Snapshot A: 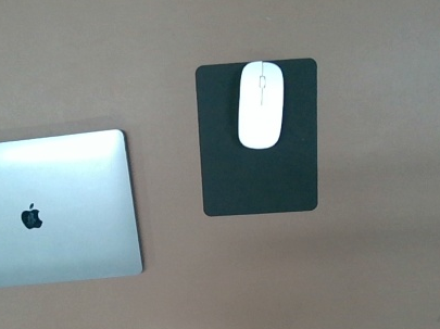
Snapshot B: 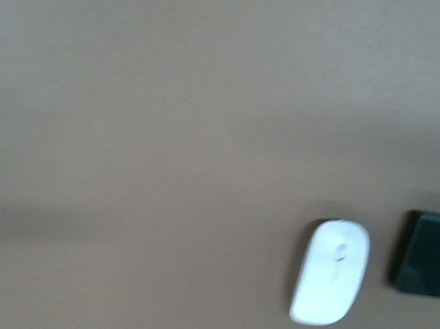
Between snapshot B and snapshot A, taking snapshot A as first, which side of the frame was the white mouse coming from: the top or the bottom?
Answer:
the top
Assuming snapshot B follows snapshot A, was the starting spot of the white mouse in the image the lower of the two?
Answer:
no
